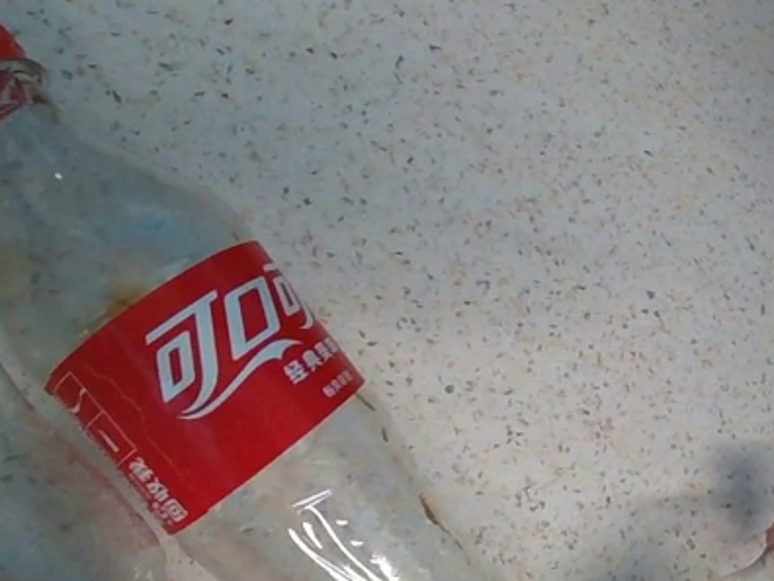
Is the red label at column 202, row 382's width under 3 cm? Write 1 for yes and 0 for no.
0
